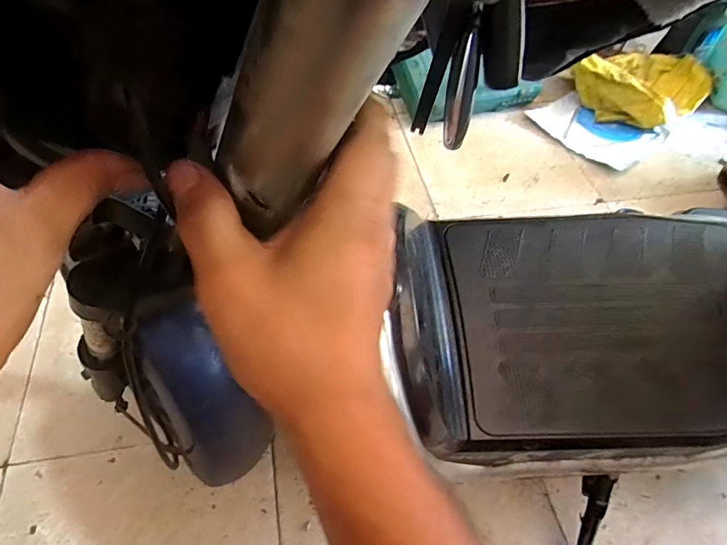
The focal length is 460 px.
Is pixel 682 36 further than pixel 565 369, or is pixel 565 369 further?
pixel 682 36

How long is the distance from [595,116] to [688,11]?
33.06 inches

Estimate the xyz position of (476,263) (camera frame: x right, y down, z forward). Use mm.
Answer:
(125, -10, 522)

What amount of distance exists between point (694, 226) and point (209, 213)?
0.603 metres

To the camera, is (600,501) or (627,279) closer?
(627,279)

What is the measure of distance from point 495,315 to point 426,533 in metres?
0.348

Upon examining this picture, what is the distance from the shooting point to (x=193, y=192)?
0.623 ft

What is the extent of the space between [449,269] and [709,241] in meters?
0.320

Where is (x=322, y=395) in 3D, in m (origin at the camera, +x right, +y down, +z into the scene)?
(-0.016, 0.046, 0.172)

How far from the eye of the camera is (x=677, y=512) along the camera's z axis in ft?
2.318

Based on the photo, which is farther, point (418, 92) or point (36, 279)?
point (418, 92)

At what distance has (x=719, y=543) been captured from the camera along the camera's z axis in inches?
27.23

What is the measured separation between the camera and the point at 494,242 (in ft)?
1.751

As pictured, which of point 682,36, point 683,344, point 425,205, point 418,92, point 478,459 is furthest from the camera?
point 682,36

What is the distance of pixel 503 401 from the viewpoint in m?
0.460

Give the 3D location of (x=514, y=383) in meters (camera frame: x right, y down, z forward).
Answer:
(0.149, 0.110, 0.470)

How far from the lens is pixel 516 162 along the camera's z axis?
117.5 centimetres

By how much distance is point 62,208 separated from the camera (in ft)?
0.562

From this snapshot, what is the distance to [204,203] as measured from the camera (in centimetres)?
18.5

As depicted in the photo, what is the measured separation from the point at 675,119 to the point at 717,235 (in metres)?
0.871

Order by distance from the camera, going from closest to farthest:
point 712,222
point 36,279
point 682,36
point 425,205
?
point 36,279, point 712,222, point 425,205, point 682,36

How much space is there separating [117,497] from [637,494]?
0.769 m

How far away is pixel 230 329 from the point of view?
0.173 m
